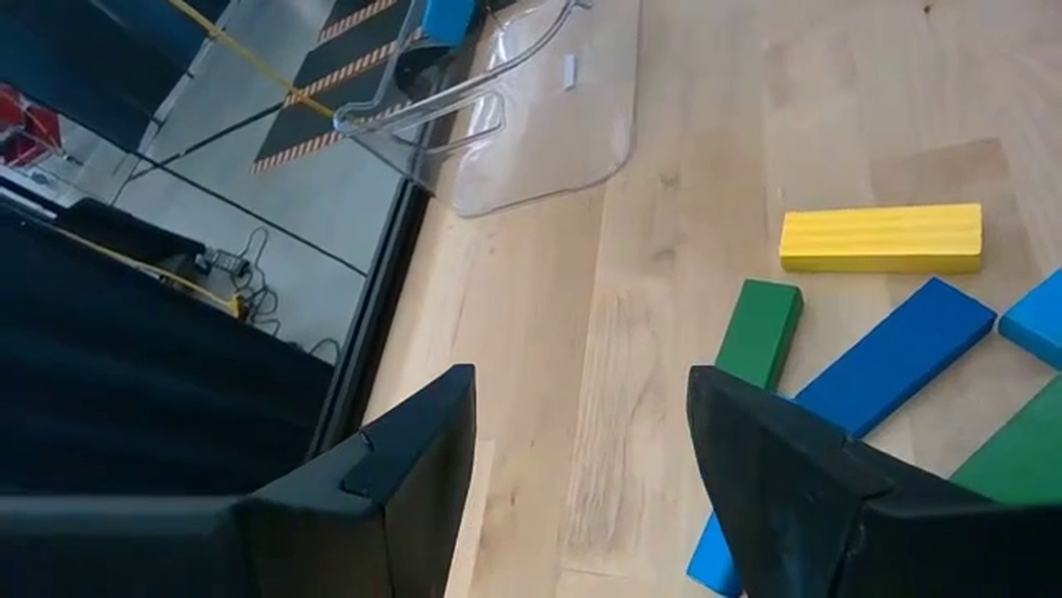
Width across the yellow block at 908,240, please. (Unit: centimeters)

I'd put it at 2.7 cm.

